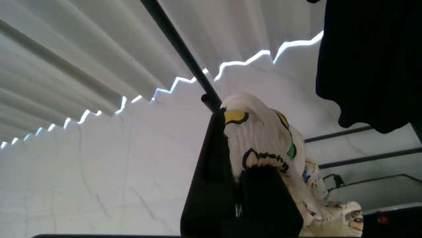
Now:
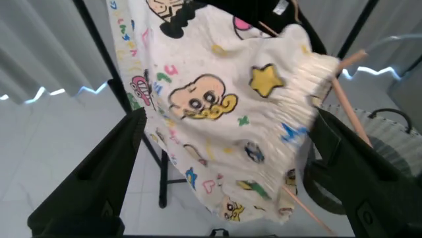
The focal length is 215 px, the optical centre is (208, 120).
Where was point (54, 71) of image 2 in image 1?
[130, 80]
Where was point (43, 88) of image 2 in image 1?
[125, 98]
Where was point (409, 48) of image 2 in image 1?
out of view
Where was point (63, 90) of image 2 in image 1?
[140, 96]
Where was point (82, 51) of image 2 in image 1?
[150, 54]
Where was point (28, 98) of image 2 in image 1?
[116, 109]
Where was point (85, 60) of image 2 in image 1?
[155, 62]
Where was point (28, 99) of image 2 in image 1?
[116, 110]
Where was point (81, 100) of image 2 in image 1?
[159, 100]
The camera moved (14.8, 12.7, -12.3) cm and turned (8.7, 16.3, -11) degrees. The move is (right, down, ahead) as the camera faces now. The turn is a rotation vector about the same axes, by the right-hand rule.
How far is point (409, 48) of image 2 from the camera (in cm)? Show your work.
In image 1: out of view, so can't triangulate
Depth by eye ≈ 135.1 cm
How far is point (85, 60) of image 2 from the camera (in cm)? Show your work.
In image 1: (155, 62)
Lens distortion: small
Without the rotation = (155, 62) rotated by (-8.7, -16.3, 11) degrees = (97, 76)
Shift in y = 76 - 60 = 16 px
Pixels from centre = 76 - 120 = -44 px
Depth = (focal length × move down - pixels from centre × move ahead) / shift = (215 × 12.7 - (-44) × (-12.3)) / 16 = (2730.5 - 541.2) / 16 = 2189.3 / 16 = 136.8 cm
